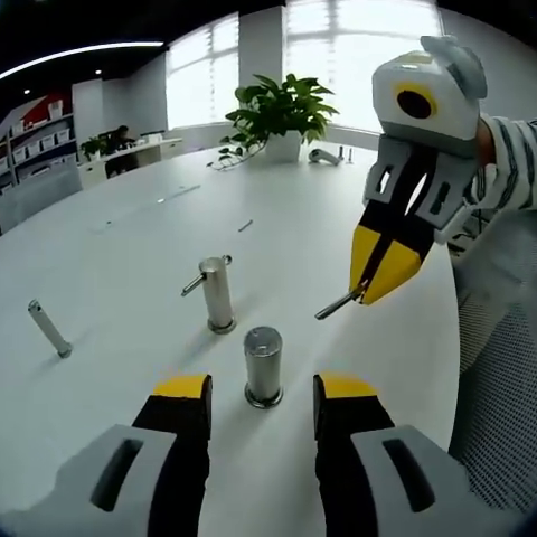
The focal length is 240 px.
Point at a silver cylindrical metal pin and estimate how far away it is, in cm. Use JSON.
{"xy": [263, 340], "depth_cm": 11.4}
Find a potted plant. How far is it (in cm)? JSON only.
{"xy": [283, 114], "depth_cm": 65.1}
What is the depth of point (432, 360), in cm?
15.9
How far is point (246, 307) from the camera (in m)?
0.22
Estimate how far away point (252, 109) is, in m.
0.75
